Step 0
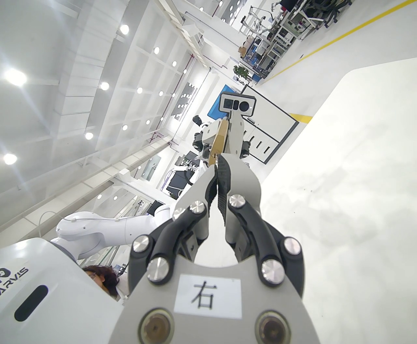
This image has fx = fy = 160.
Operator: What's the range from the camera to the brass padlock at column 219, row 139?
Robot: roughly 0.16 m
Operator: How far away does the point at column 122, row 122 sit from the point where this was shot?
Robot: roughly 4.66 m
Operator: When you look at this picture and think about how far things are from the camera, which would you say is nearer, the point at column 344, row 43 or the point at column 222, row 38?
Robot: the point at column 344, row 43
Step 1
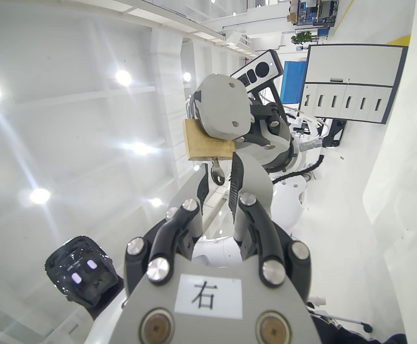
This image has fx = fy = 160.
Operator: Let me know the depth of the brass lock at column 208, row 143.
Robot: roughly 0.14 m
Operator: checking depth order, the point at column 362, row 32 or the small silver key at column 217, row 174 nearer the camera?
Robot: the small silver key at column 217, row 174
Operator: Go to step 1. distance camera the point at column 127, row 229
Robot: roughly 3.61 m
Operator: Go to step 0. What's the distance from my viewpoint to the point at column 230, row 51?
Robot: roughly 5.04 m
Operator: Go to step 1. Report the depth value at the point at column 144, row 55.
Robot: roughly 3.22 m
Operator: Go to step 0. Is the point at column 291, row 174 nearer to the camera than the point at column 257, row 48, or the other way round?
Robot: the point at column 291, row 174
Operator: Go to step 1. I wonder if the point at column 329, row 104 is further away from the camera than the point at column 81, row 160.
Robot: no
